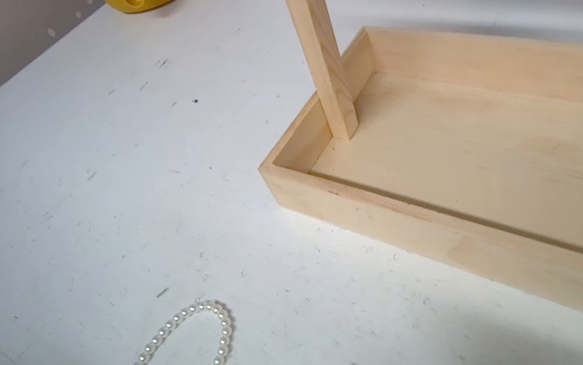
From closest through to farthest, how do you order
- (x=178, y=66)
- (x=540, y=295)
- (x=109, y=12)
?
(x=540, y=295) < (x=178, y=66) < (x=109, y=12)

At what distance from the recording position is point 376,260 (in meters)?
0.22

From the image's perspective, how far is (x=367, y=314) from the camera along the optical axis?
200 mm

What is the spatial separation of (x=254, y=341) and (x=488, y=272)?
0.14 m

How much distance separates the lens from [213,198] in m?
0.30

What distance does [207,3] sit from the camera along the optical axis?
0.53 m

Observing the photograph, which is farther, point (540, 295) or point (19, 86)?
point (19, 86)

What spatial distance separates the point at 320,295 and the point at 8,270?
0.839ft

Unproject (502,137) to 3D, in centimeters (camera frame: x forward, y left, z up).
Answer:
(23.7, -14.3, 2.8)

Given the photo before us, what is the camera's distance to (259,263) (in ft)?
0.81

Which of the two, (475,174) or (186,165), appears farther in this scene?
(186,165)

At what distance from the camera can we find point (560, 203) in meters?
0.20

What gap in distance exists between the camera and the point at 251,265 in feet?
0.81

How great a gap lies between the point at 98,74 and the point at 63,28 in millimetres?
238

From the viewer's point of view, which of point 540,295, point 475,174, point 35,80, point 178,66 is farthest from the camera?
point 35,80

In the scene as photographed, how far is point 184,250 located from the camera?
277mm

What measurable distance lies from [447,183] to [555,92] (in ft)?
0.33

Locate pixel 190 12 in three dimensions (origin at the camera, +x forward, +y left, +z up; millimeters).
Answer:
(529, 122, 199)

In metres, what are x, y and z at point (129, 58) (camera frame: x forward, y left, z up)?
(0.498, 0.185, 0.134)

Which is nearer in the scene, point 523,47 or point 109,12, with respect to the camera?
point 523,47

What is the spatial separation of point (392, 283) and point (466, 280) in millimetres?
41

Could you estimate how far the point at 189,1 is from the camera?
55.0 centimetres

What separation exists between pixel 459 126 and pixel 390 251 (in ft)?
0.34
